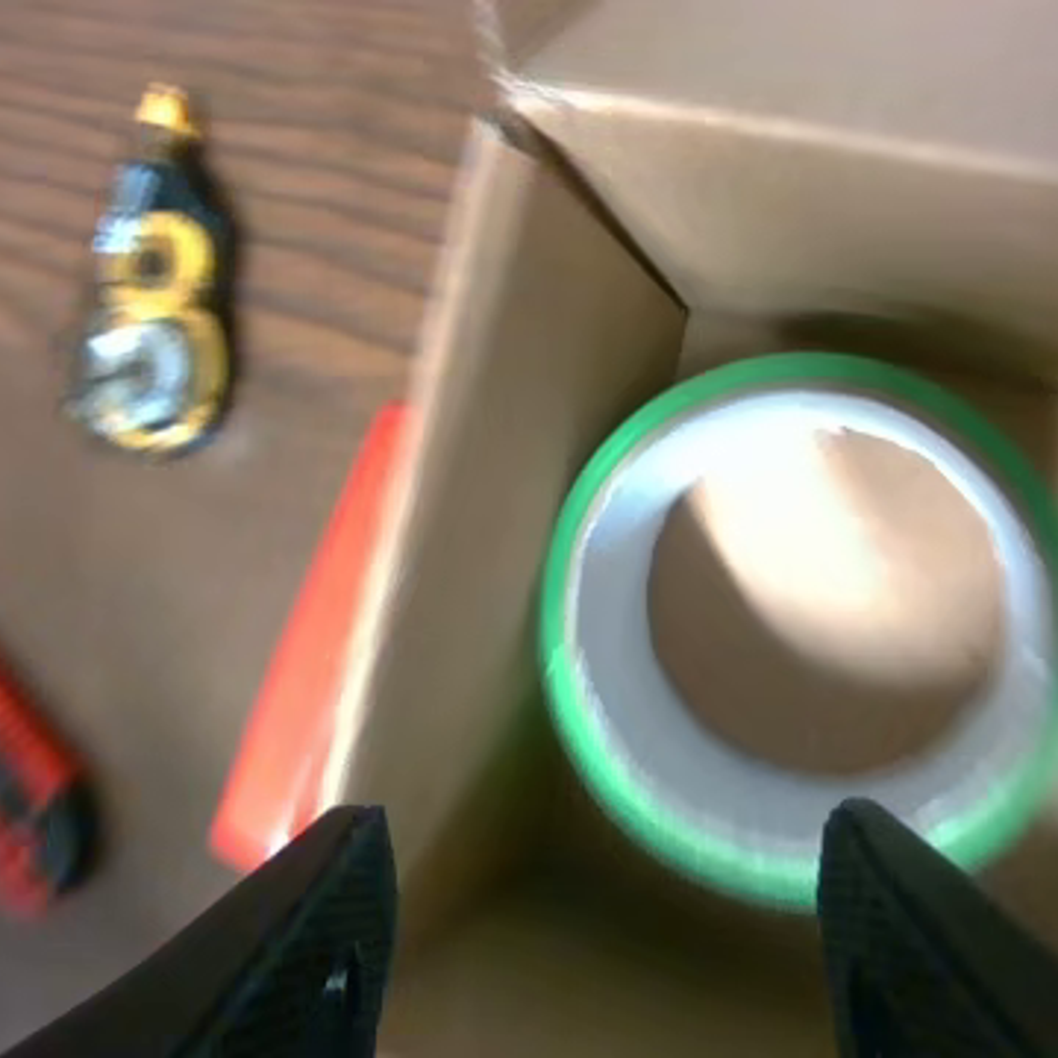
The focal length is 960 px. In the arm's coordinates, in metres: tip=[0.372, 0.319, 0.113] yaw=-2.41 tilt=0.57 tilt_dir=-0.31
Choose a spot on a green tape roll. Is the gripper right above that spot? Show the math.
Green tape roll: pixel (712, 809)
Spot straight below the gripper: (771, 718)
Error right in the image ≈ -0.004 m
Error up in the image ≈ -0.010 m
Image right, in the arm's axes = (cos(yaw), sin(yaw)) = (cos(-2.41), sin(-2.41)) = (-0.744, -0.668)
Image up, in the arm's axes = (-sin(yaw), cos(yaw)) = (0.668, -0.744)
Move = error right * image right + error up * image up = -0.004 * (-0.744, -0.668) + (-0.010) * (0.668, -0.744) = (-0.004, 0.010) m
New position = tip + move = (0.372, 0.319) + (-0.004, 0.010) = (0.368, 0.329) m
Distance to move = sqrt((-0.004)^2 + 0.010^2) = 0.011 m
Lined up (within 0.02 m)? 0.011 < 0.02, so yes
